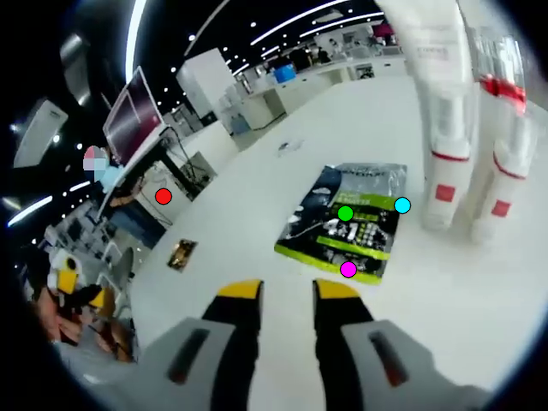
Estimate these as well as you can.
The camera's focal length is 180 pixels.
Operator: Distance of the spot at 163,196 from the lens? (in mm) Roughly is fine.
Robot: 1418
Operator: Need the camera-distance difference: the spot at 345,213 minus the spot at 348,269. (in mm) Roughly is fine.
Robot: 41
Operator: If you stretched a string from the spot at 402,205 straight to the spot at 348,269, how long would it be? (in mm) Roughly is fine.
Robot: 86
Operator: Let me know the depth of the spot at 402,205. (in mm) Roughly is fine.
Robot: 155
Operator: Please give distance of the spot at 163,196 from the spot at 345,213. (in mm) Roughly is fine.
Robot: 1740
